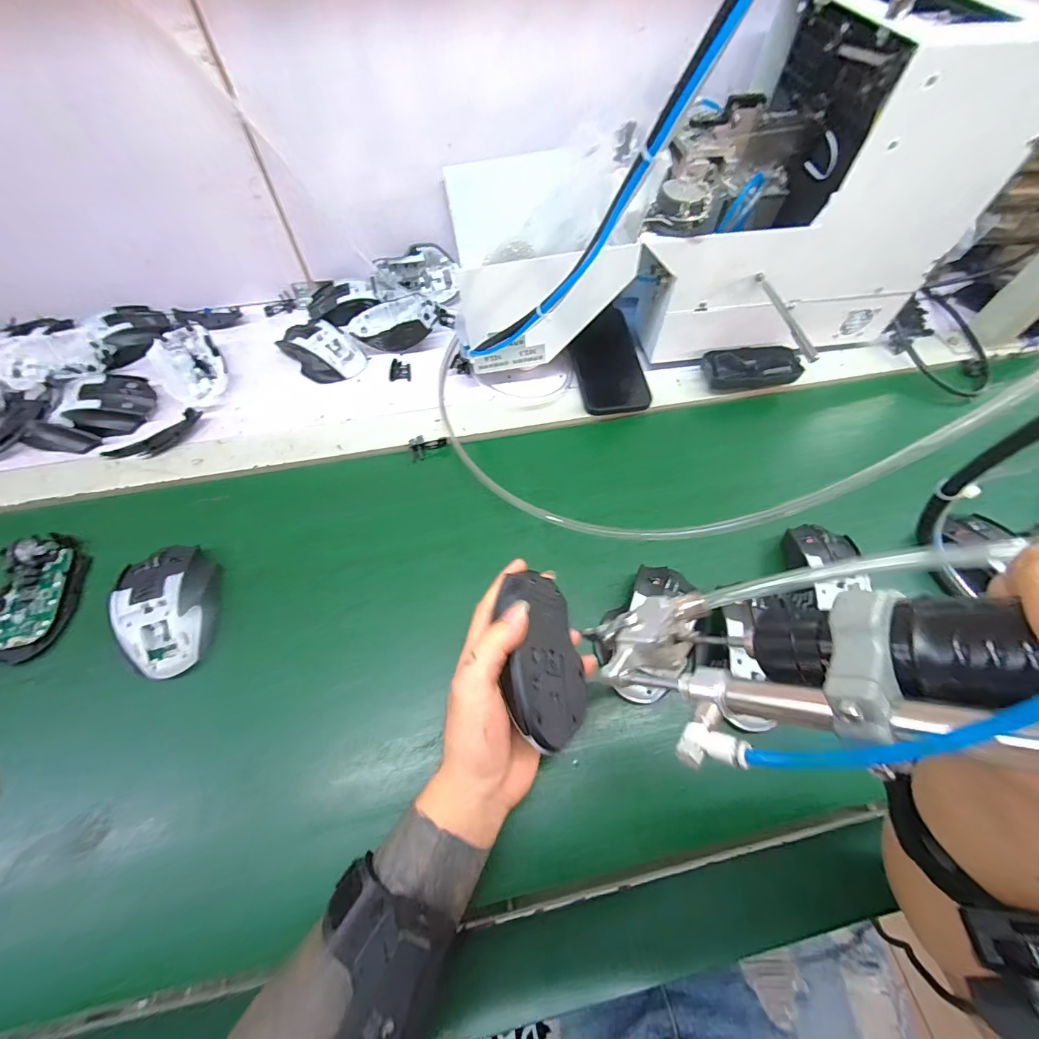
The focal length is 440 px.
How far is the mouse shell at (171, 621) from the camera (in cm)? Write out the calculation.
Edge pixels: (165, 548), (164, 680)
True size ≈ 11.5 cm
Apparent size = √((165 - 164)² + (680 - 548)²) = 132 px
Depth = focal length · true size / apparent size = 440 · 11.5 / 132 = 38.3 cm
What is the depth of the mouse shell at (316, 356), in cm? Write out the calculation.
Edge pixels: (295, 324), (350, 379)
True size ≈ 9.6 cm
Apparent size = √((350 - 295)² + (379 - 324)²) = 78 px
Depth = focal length · true size / apparent size = 440 · 9.6 / 78 = 54.2 cm
